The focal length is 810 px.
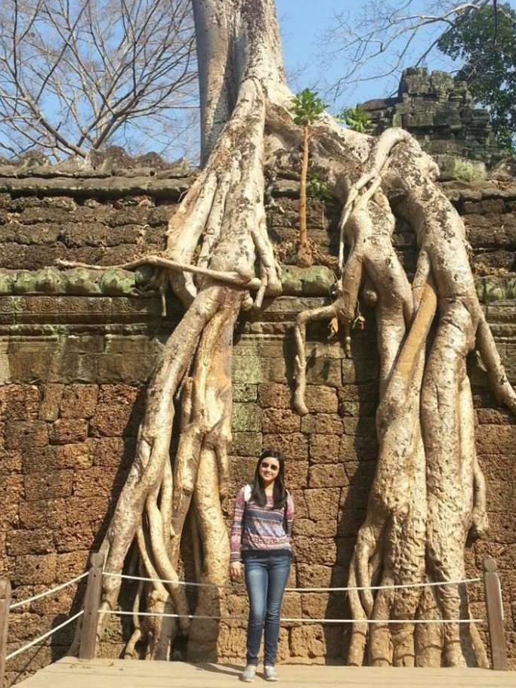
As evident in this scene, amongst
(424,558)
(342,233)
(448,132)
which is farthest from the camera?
(448,132)

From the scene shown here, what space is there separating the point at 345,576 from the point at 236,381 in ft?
4.38

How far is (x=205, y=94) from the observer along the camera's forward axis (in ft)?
24.6

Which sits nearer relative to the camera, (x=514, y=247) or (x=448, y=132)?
(x=514, y=247)

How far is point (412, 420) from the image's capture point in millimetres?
4695

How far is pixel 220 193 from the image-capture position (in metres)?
5.57

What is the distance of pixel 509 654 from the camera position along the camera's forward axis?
461 cm

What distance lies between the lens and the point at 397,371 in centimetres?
480

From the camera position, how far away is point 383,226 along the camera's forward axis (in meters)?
5.26

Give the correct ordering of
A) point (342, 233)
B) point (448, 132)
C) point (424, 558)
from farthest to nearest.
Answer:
point (448, 132) > point (342, 233) > point (424, 558)

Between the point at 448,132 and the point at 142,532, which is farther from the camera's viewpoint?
the point at 448,132

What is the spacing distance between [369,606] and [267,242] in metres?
2.32

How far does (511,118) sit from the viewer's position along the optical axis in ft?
46.8

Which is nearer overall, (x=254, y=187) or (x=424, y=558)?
(x=424, y=558)

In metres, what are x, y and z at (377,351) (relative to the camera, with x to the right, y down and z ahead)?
(0.74, 0.05, 5.07)

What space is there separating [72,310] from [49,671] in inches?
86.3

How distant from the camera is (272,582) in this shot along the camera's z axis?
378 centimetres

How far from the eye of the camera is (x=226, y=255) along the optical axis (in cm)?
510

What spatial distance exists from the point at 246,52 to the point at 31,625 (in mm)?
4937

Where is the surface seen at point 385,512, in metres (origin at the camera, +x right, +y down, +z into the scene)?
(0.72, 0.94, 4.56)

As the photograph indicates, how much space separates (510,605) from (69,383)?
2954 mm

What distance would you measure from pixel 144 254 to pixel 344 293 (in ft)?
4.59

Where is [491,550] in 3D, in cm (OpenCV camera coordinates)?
(137, 122, 478)
